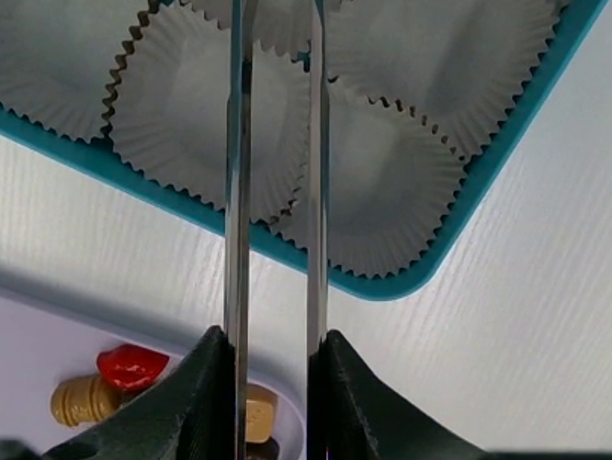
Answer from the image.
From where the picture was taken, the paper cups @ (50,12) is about twenty-two centimetres away.
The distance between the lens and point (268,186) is twenty-three centimetres.
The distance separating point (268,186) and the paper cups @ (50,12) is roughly ten centimetres.
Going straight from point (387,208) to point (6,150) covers sixteen centimetres.
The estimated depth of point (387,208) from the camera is twenty-four centimetres.
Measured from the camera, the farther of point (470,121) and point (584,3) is point (470,121).
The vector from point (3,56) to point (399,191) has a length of sixteen centimetres.
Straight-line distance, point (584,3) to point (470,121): five centimetres.
